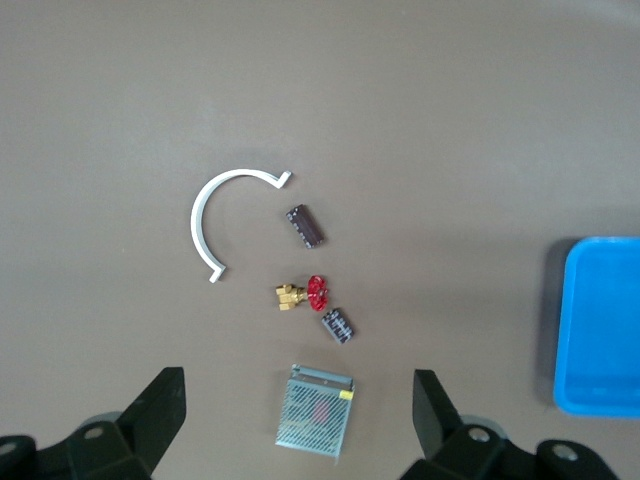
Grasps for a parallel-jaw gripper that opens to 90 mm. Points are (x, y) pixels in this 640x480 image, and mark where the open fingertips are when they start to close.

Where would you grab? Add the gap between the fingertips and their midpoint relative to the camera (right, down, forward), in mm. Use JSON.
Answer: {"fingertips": [[293, 234], [319, 217]], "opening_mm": 47, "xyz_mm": [-25, -27, 577]}

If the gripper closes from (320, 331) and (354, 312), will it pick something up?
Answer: Yes

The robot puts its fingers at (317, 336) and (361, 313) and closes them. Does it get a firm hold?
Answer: Yes

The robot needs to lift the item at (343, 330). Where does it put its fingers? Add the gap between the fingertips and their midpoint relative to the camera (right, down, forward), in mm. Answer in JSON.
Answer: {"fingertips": [[325, 332], [351, 314]], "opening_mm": 49, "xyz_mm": [23, 121, 594]}

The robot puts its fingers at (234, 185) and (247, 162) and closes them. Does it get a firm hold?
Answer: Yes

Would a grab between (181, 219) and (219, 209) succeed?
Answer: Yes

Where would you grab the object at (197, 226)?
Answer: [[198, 188], [215, 200]]

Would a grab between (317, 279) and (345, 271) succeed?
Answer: No

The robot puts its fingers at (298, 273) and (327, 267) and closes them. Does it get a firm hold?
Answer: No

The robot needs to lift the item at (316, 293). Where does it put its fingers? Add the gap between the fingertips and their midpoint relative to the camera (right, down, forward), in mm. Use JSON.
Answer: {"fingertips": [[303, 294], [332, 287]], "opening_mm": 45, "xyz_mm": [-8, 69, 579]}

